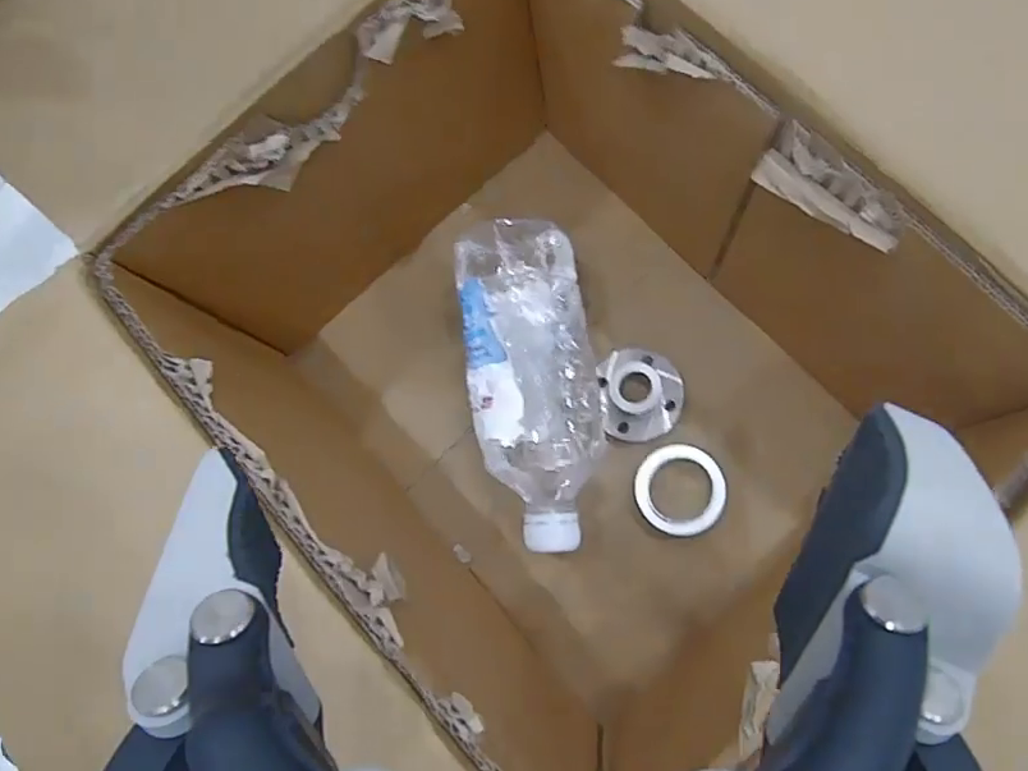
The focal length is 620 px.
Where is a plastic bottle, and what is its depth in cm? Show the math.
Position in the image: (531, 380)
Endpoints: (502, 217), (563, 552)
Size in pixels = √((563 − 502)² + (552 − 217)²) = 341 px
Real size ≈ 19.2 cm
Depth = focal length × real size ÷ size in pixels = 620 × 19.2 ÷ 341 = 34.9 cm
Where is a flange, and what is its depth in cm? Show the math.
Position in the image: (638, 394)
Endpoints: (638, 347), (647, 443)
Size in pixels = √((647 − 638)² + (443 − 347)²) = 96 px
Real size ≈ 5.6 cm
Depth = focal length × real size ÷ size in pixels = 620 × 5.6 ÷ 96 = 36.2 cm
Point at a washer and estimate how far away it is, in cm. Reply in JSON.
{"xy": [680, 491], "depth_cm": 35.5}
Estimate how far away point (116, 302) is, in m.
0.235
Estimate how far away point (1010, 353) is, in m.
0.216
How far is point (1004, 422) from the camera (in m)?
0.239
